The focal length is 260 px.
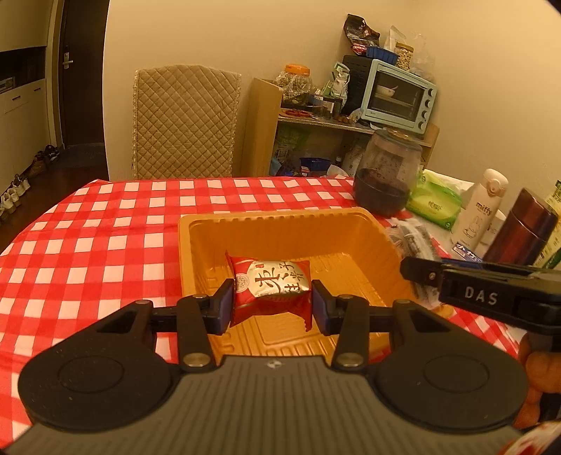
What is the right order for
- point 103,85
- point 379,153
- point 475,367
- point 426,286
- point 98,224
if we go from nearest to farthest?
point 475,367 → point 426,286 → point 98,224 → point 379,153 → point 103,85

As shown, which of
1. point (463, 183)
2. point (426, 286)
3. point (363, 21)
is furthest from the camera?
point (363, 21)

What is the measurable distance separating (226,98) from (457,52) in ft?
3.91

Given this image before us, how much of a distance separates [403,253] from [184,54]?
3.989 ft

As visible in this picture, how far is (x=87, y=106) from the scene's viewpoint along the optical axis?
2.10 m

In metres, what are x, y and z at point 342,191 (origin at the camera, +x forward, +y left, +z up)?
(0.573, -0.156, 0.067)

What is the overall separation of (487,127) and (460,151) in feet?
0.68

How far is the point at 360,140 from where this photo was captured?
1.24 m

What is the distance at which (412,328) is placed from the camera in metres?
0.07

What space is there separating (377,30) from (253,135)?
96.7 cm

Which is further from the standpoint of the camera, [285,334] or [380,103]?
[380,103]

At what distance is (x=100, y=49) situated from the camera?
5.906ft

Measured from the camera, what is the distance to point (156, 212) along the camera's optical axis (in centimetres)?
40.1

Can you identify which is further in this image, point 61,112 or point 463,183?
point 61,112

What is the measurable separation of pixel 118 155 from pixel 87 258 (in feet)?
3.53

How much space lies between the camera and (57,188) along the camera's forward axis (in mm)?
1661

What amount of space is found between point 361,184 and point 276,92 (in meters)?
0.55

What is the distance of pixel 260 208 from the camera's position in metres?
0.47

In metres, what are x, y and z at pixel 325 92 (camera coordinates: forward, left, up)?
(1.189, -0.265, 0.648)

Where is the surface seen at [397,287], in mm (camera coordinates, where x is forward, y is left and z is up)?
(308, -162, -87)

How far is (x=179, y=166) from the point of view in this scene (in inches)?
40.49

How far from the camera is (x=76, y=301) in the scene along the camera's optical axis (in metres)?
0.23
